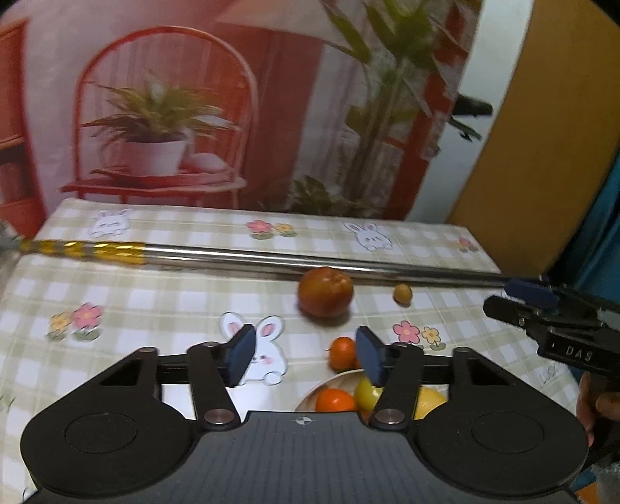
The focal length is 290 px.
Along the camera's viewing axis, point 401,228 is 22.6 inches out.
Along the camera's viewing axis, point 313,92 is 21.2 inches out.
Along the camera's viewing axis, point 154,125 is 19.3 inches out.
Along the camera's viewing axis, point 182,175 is 23.2 inches out.
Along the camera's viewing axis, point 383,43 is 18.9 inches out.
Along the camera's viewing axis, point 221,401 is 2.5 inches out.
